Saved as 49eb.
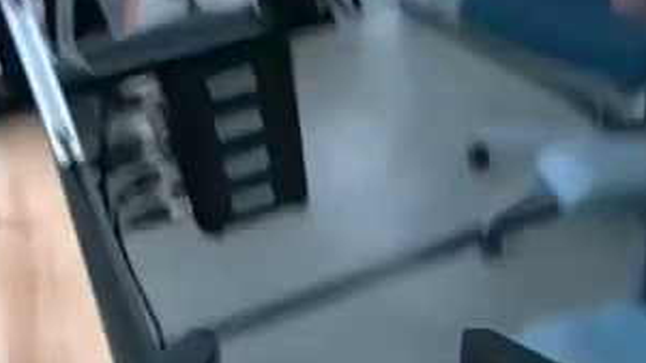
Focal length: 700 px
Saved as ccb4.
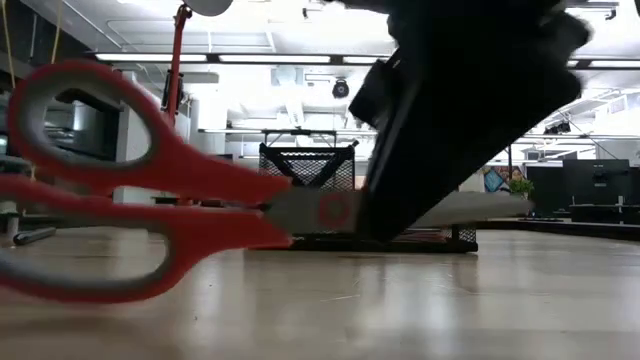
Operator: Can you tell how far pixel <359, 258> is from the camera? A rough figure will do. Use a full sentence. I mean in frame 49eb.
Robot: From the lens, pixel <359, 258> is about 1.6 m away.
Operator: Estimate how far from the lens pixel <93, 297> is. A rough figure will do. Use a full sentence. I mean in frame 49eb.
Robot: Along the camera's viewing axis, pixel <93, 297> is 0.4 m out.
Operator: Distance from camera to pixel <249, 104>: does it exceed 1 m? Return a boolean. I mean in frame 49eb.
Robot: False
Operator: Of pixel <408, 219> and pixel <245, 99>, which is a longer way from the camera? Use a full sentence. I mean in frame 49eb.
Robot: Of pixel <408, 219> and pixel <245, 99>, the more remote from the camera is pixel <408, 219>.
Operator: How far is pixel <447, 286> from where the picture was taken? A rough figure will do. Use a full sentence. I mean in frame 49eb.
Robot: The distance from the camera to pixel <447, 286> is 1.5 m.
